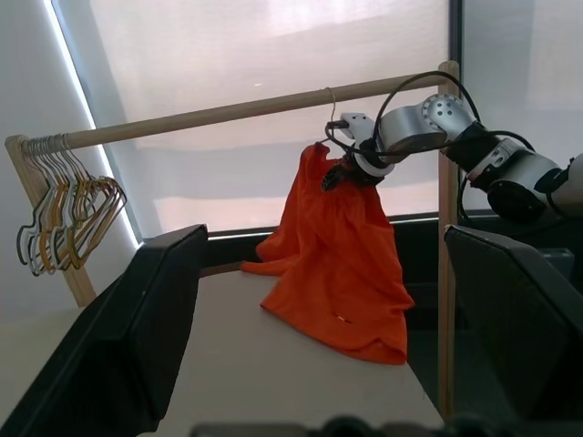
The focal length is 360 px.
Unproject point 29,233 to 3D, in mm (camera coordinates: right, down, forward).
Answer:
(-438, 23, 596)

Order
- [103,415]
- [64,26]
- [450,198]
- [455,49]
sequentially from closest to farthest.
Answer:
[103,415] < [450,198] < [455,49] < [64,26]

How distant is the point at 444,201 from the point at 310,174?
0.23m

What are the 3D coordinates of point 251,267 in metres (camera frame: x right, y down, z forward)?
(-0.078, 0.094, 0.712)

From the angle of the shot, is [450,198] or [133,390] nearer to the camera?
[133,390]

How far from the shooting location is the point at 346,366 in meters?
0.46

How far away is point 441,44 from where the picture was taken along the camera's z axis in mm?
1032

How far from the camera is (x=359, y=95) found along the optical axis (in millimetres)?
551

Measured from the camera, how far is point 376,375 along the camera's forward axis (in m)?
0.43

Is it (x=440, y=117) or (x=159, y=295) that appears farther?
(x=440, y=117)

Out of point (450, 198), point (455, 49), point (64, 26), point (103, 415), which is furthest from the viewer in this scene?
point (64, 26)

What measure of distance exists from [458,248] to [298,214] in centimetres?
58.9

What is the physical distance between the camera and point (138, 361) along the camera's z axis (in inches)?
2.50

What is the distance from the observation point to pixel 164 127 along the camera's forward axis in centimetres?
64.4

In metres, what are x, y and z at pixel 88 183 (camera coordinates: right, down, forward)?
(-0.393, -0.071, 0.695)

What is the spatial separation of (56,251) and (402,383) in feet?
1.84

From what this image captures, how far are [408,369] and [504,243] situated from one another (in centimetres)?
40.6

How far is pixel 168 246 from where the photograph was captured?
79mm

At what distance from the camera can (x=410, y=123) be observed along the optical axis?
0.44 metres

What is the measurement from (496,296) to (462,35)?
921 mm

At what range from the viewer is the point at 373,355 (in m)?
0.46
